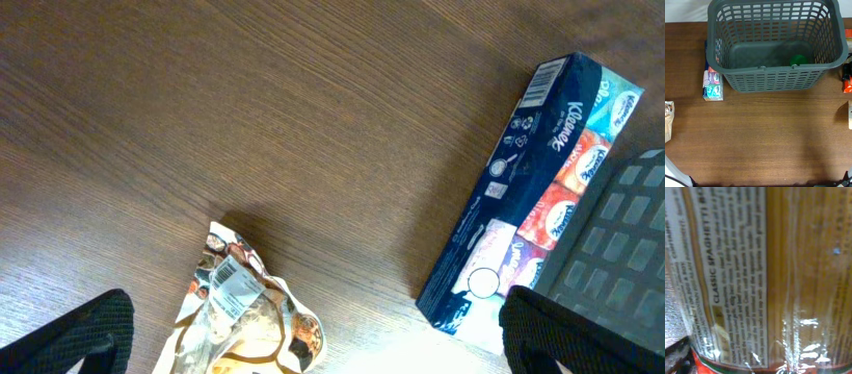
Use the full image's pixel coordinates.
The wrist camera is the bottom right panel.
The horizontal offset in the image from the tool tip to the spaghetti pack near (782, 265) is 1 mm right.
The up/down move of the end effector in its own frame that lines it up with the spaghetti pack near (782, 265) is 56 mm up.
